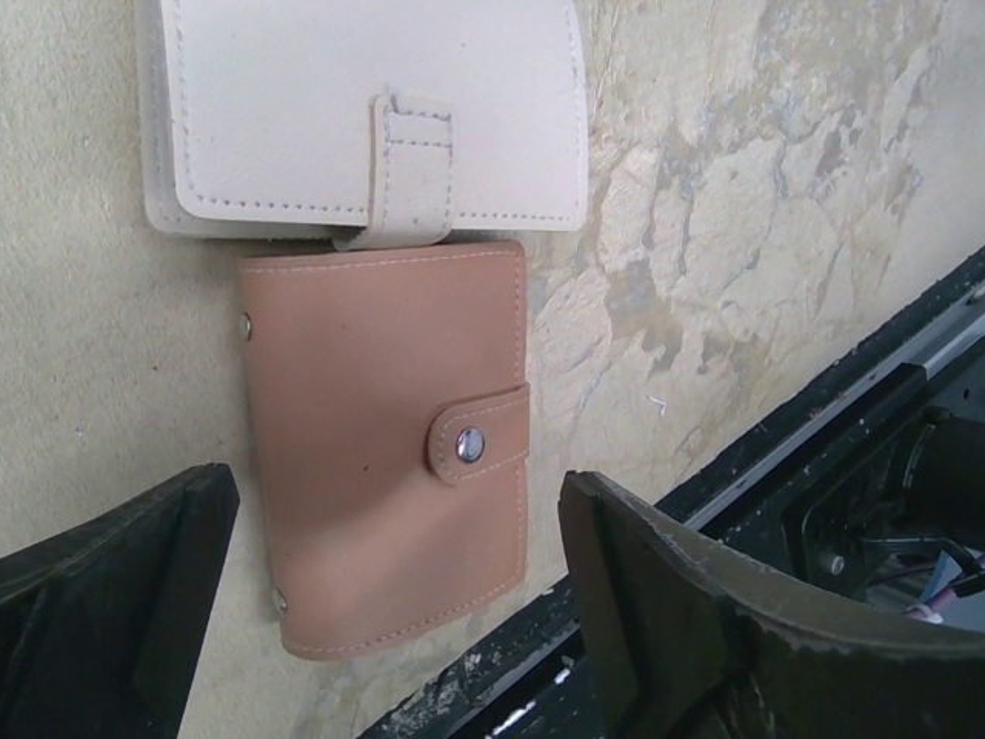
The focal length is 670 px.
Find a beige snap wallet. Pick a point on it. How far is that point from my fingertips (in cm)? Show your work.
Where the fingertips would meet: at (395, 482), depth ≈ 14.8 cm
Beige snap wallet: at (385, 330), depth ≈ 16.1 cm
Forward = object depth - fingertip depth = 16.1 - 14.8 = 1.3 cm
Right of the fingertips ≈ -0.3 cm
Down from the fingertips ≈ -3.5 cm
Total distance = sqrt(forward^2 + right^2 + down^2) = sqrt(1.3^2 + (-0.3)^2 + (-3.5)^2) = 3.7 cm
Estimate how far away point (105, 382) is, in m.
0.155
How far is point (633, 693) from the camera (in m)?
0.101
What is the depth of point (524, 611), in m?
0.240
